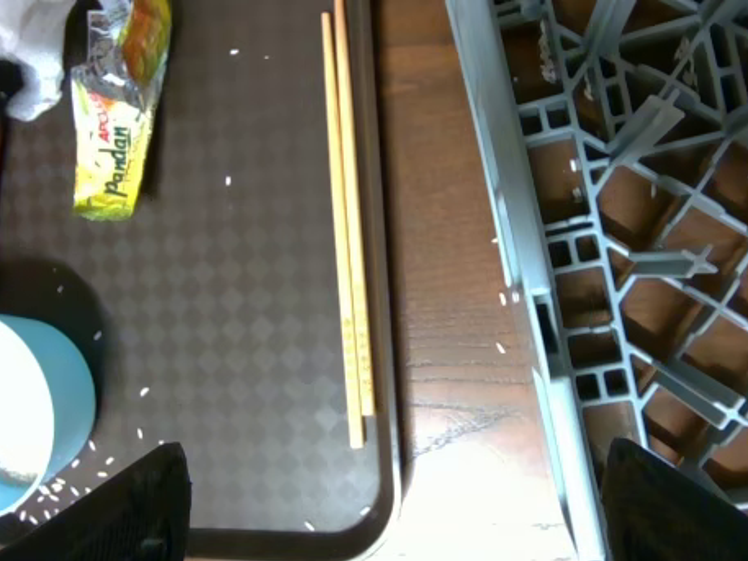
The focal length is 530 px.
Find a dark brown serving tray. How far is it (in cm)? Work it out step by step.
Position in the image: (185, 291)
Edges: (170, 52), (203, 556)
Size in pixels = √((203 - 170)² + (556 - 52)²) = 505 px
Real size ≈ 30.1 cm
Distance from the camera = focal length × real size / size in pixels = 530 × 30.1 / 505 = 31.6 cm
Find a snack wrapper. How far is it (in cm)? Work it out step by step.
Position in the image: (117, 82)
Edges: (72, 100), (154, 114)
Size in pixels = √((154 - 72)² + (114 - 100)²) = 83 px
Real size ≈ 4.5 cm
Distance from the camera = focal length × real size / size in pixels = 530 × 4.5 / 83 = 28.7 cm
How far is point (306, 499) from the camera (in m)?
0.305
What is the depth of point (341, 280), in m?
0.294
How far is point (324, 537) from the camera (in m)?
0.304
